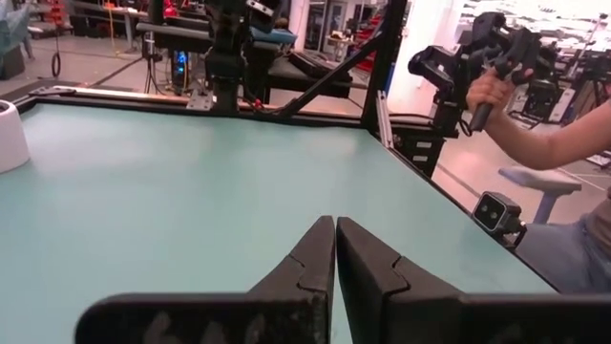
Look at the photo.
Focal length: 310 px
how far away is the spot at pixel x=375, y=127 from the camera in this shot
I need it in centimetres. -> 80.3cm
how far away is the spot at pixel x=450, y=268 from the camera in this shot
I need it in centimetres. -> 37.5cm
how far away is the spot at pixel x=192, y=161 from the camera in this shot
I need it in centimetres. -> 51.5cm
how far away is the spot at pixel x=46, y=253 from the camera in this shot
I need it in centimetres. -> 30.1cm
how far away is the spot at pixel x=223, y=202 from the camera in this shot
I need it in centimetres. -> 42.9cm
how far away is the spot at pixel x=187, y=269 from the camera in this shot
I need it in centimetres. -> 31.5cm
